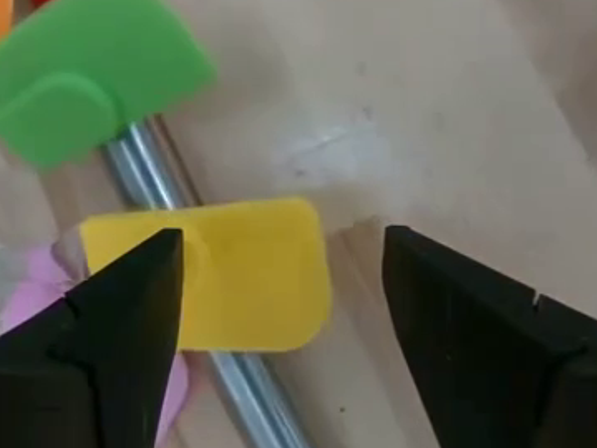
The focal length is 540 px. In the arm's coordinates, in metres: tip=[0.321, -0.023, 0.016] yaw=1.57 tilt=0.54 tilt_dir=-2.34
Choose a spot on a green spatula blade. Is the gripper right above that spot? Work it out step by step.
Green spatula blade: at (83, 68)
Spot straight below the gripper: (309, 254)
Gap right in the picture ≈ -0.042 m
Gap up in the picture ≈ 0.039 m
Picture right, in the arm's axes = (cos(yaw), sin(yaw)) = (cos(1.57), sin(1.57)) = (0.001, 1.000)
Picture up, in the arm's axes = (-sin(yaw), cos(yaw)) = (-1.000, 0.001)
Move = gap right × picture right + gap up × picture up = -0.042 × (0.001, 1.000) + 0.039 × (-1.000, 0.001) = (-0.039, -0.042) m
Goal = tip + move = (0.321, -0.023) + (-0.039, -0.042) = (0.282, -0.065) m
Distance to move = √((-0.039)² + (-0.042)²) = 0.057 m
Lined up (within 0.02 m)? 0.057 ≥ 0.02, so no
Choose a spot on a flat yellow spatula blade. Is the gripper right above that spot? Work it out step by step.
Flat yellow spatula blade: at (209, 272)
Spot straight below the gripper: (309, 254)
Gap right in the picture ≈ -0.021 m
Gap up in the picture ≈ -0.005 m
Picture right, in the arm's axes = (cos(yaw), sin(yaw)) = (cos(1.57), sin(1.57)) = (0.001, 1.000)
Picture up, in the arm's axes = (-sin(yaw), cos(yaw)) = (-1.000, 0.001)
Move = gap right × picture right + gap up × picture up = -0.021 × (0.001, 1.000) + (-0.005) × (-1.000, 0.001) = (0.005, -0.021) m
Goal = tip + move = (0.321, -0.023) + (0.005, -0.021) = (0.326, -0.044) m
Distance to move = √(0.005² + (-0.021)²) = 0.022 m
Lined up (within 0.02 m)? 0.022 ≥ 0.02, so no
